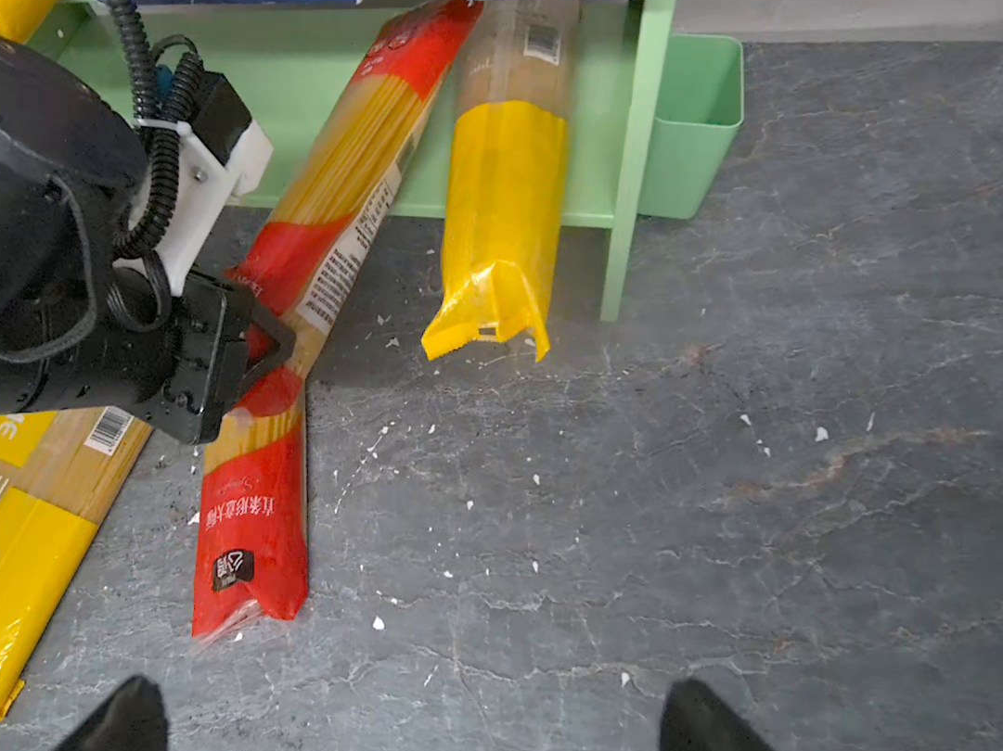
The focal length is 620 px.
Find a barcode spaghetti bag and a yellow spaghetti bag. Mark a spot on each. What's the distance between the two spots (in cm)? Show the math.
Barcode spaghetti bag: pixel (315, 243), depth ~ 35.7 cm
Yellow spaghetti bag: pixel (512, 138), depth ~ 37.3 cm
Difference across the image ~ 13.0 cm
Depth difference = 37.3 - 35.7 = 1.6 cm
Total distance = sqrt(difference across the image**2 + depth difference**2) = sqrt(13.0**2 + 1.6**2) = 13.1 cm
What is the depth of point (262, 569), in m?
0.41
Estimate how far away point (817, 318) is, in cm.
46.7
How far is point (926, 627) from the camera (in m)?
0.37
